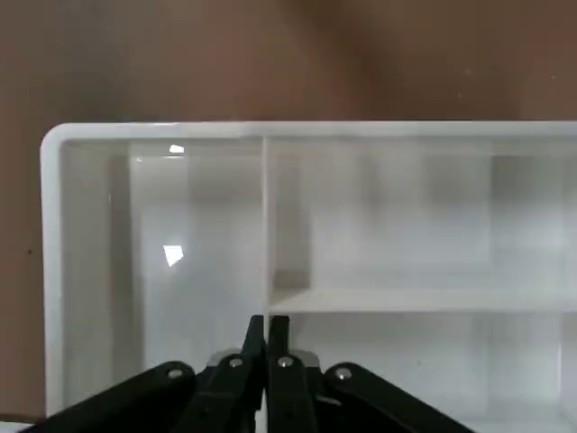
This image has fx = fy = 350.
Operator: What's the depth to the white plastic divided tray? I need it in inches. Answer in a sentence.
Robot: The distance from the camera to the white plastic divided tray is 6.8 in.
